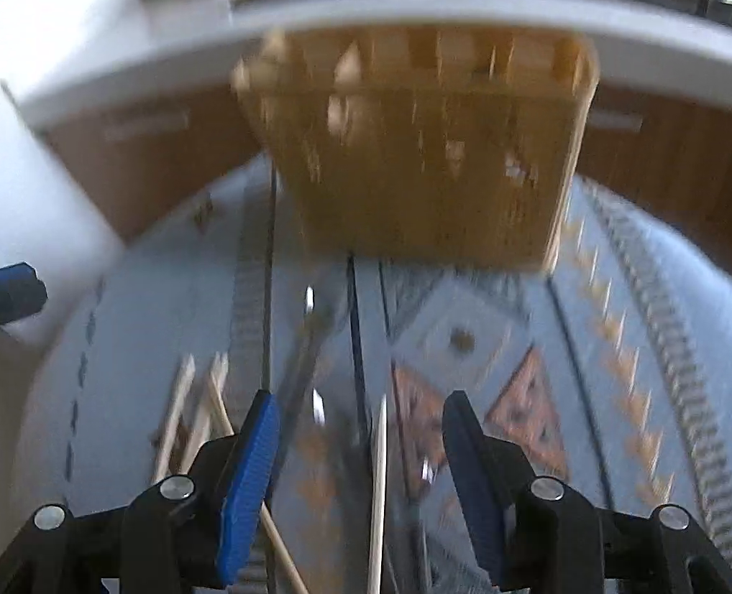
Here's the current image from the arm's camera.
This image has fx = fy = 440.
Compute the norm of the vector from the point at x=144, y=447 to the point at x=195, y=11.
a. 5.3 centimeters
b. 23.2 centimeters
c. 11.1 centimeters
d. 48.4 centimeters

d

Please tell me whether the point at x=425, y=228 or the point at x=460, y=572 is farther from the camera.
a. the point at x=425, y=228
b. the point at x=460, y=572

a

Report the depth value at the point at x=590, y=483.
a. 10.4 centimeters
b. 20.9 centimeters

b

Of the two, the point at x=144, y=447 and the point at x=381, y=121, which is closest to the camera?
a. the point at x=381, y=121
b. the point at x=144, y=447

a

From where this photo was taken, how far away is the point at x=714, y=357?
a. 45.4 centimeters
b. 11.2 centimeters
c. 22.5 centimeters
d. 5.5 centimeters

c

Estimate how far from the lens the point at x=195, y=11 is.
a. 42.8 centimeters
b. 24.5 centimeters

a

